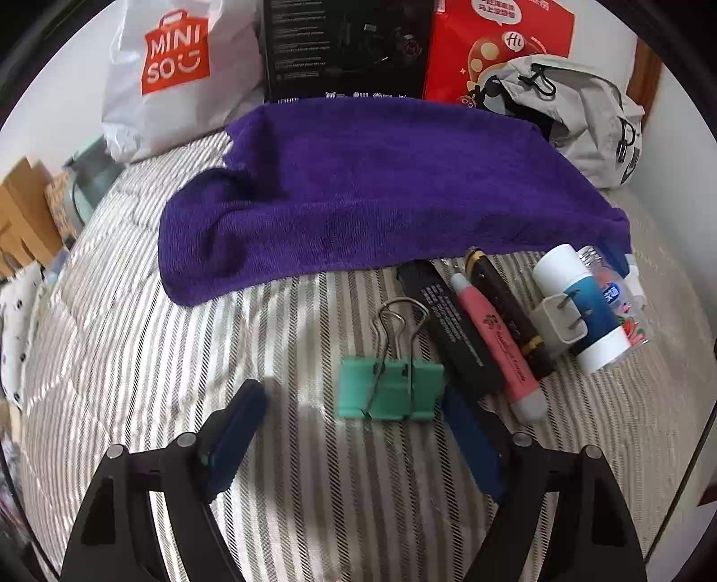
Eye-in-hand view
Tell me the distance from the viewpoint to the spot at (x=294, y=215). Reply in plain English. -> 12.7cm, roughly.
Find the real distance, not the image one, between the black marker at pixel (x=453, y=331) and the dark pen at pixel (x=507, y=309). Reply in plain English. -> The distance is about 3.2cm.
checking depth order, the pink highlighter at pixel (x=498, y=344) or the spot at (x=317, y=89) nearer the camera? Reply in plain English. -> The pink highlighter at pixel (x=498, y=344) is nearer the lens.
What's the camera's distance to the striped bed at pixel (x=135, y=358)? Reply in plain English. -> It's 12.1cm away.
Identify the one closer to the camera: the white plug adapter at pixel (x=558, y=324) or the purple towel at pixel (x=381, y=192). Reply in plain English. -> The white plug adapter, by the look of it.
Estimate depth: the dark pen at pixel (x=507, y=309). Reply in plain English. -> Roughly 12.4cm.
